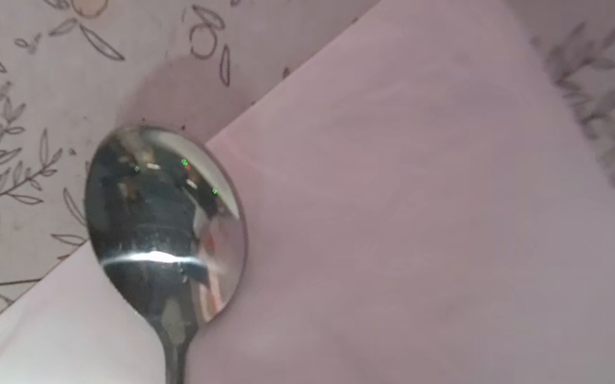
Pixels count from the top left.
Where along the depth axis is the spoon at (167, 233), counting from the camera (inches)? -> Its depth is about 3.4 inches.
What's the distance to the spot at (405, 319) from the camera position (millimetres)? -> Its depth is about 105 millimetres.
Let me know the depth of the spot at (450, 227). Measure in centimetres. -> Approximately 10.2 centimetres.
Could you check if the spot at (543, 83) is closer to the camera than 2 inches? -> Nope.
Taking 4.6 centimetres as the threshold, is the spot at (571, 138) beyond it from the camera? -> Yep.
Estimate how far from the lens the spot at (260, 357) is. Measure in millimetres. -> 108 millimetres or so.
